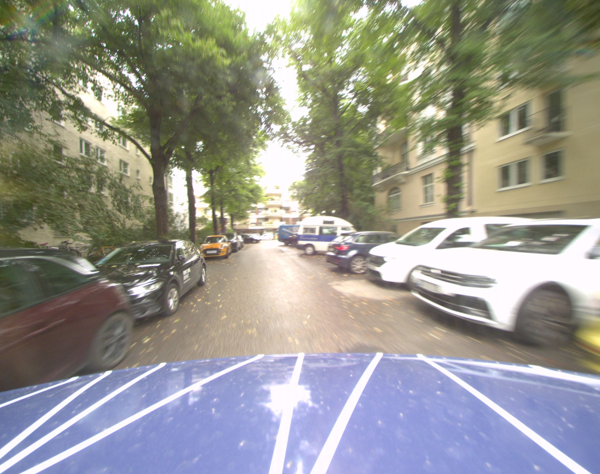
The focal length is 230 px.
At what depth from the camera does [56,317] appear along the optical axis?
7.09 ft

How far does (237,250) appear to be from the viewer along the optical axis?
18473 mm

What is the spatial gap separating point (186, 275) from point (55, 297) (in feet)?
10.1

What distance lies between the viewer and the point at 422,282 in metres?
3.79

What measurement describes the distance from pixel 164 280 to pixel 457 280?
4912mm

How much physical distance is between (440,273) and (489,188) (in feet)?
44.3

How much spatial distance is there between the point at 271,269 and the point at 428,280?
22.5 ft

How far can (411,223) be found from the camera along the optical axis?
2038cm

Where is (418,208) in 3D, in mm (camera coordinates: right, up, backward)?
(10077, 2442, -19530)

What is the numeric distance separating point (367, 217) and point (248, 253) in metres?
9.27

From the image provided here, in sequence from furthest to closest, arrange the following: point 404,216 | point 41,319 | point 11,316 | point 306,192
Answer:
1. point 306,192
2. point 404,216
3. point 41,319
4. point 11,316

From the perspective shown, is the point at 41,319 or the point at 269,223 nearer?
the point at 41,319

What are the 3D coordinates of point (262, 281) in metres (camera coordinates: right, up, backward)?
(-1.25, -1.47, -7.72)

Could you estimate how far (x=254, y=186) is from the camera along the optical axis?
35.3 meters

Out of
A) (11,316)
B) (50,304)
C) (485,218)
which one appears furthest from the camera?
(485,218)

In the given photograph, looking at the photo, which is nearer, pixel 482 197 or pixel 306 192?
pixel 482 197

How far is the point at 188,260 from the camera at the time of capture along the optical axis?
6005 millimetres

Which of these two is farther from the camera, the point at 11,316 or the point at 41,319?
the point at 41,319

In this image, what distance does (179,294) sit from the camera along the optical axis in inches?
194

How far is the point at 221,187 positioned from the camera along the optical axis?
28.2 metres

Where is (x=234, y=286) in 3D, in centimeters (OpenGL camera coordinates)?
(-209, -156, -734)

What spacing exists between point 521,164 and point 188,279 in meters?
18.2

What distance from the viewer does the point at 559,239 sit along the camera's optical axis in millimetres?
3311
